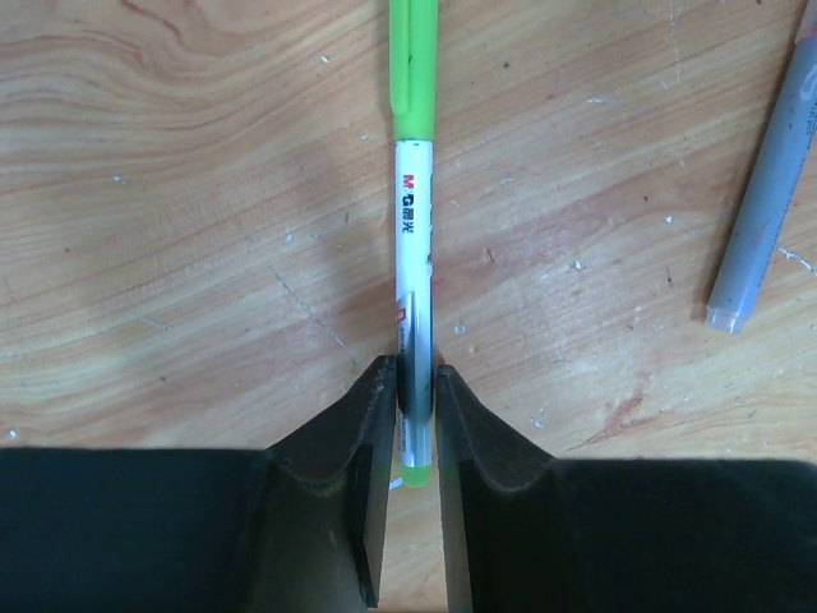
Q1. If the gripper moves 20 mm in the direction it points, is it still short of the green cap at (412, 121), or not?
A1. Yep.

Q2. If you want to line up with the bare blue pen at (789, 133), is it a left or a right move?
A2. right

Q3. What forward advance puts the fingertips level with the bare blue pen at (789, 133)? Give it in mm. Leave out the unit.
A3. 42

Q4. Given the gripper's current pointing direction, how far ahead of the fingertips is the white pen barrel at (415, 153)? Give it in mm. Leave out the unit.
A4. 34

